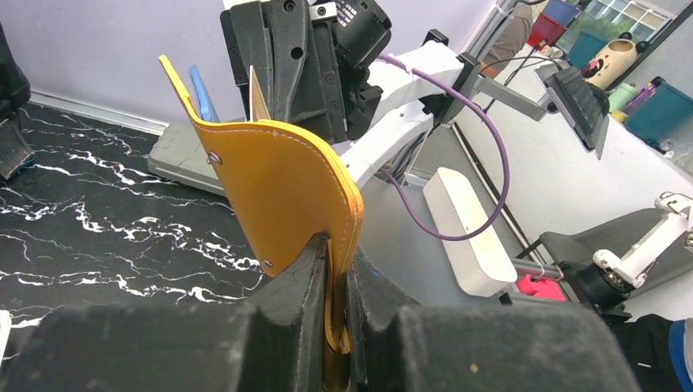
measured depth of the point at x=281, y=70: 0.21 metres
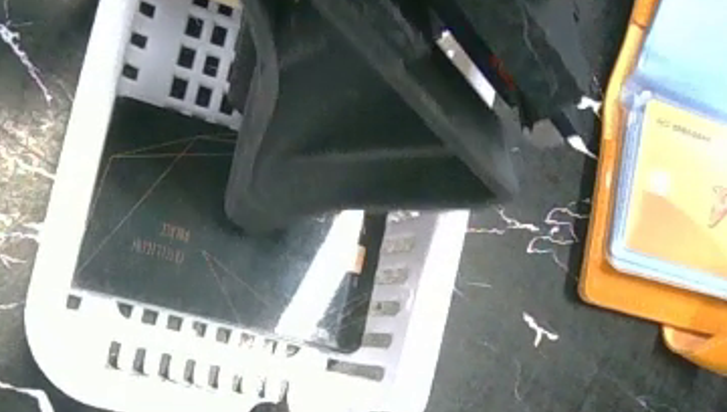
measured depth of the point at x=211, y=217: 0.25 metres
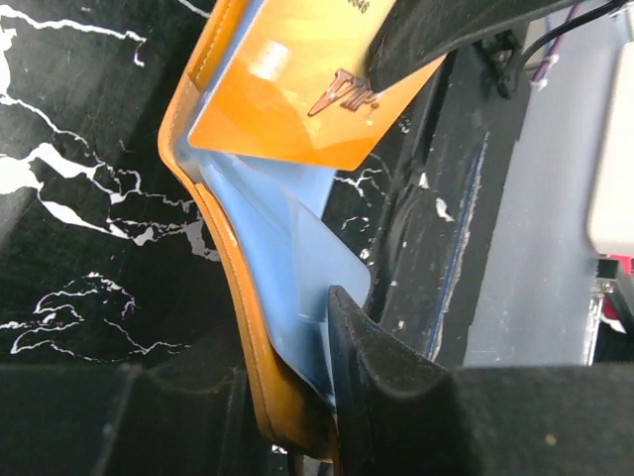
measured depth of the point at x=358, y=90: 0.13 metres
